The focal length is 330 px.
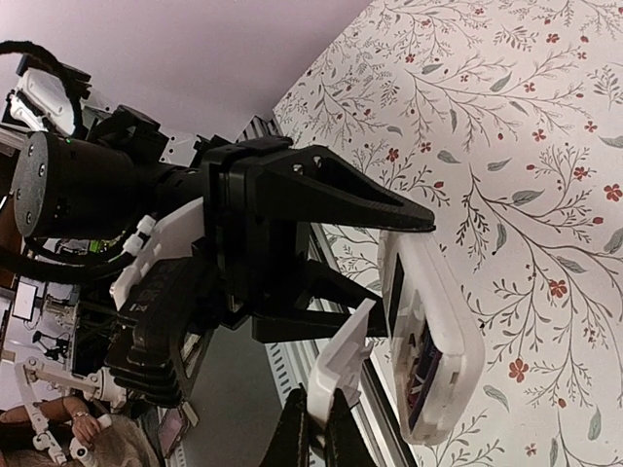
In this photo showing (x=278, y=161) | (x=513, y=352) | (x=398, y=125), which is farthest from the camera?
(x=398, y=125)

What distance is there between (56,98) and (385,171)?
1.224 feet

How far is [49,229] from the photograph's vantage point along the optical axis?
0.127 m

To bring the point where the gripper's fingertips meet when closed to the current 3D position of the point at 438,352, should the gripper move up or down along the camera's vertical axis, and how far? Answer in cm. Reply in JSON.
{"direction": "up", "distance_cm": 1.9}

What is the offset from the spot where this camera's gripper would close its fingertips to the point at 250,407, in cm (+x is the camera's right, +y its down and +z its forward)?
(-9.2, 20.3, 33.9)

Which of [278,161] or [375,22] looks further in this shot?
[375,22]

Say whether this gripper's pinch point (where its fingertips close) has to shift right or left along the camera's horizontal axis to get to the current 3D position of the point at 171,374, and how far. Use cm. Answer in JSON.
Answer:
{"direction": "left", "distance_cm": 4.3}

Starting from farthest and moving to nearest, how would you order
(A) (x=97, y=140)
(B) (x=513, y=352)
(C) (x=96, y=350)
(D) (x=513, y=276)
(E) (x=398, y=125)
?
(C) (x=96, y=350)
(E) (x=398, y=125)
(D) (x=513, y=276)
(B) (x=513, y=352)
(A) (x=97, y=140)

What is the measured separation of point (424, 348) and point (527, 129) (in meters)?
0.285

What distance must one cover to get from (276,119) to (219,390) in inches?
20.49

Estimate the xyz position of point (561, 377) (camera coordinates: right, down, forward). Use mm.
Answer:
(192, 113, 190)

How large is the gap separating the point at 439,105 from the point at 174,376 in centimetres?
38.6

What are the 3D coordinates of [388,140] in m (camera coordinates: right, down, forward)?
(0.096, -0.115, 0.404)

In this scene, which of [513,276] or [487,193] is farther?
[487,193]

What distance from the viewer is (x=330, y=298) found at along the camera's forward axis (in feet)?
0.648

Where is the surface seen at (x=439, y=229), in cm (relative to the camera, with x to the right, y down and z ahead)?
(12.6, -0.2, 31.6)

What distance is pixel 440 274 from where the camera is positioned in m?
0.106

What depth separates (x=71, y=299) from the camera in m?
2.735

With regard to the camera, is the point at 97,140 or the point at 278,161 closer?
the point at 278,161

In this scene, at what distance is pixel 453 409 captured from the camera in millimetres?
82

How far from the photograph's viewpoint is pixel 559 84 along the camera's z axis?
0.823 feet

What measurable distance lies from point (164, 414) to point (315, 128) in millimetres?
687

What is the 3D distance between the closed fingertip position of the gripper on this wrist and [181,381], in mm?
44

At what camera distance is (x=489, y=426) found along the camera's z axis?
0.217 m

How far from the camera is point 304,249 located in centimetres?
20.6

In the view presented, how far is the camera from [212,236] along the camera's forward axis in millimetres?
157

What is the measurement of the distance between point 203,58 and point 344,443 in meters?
0.710
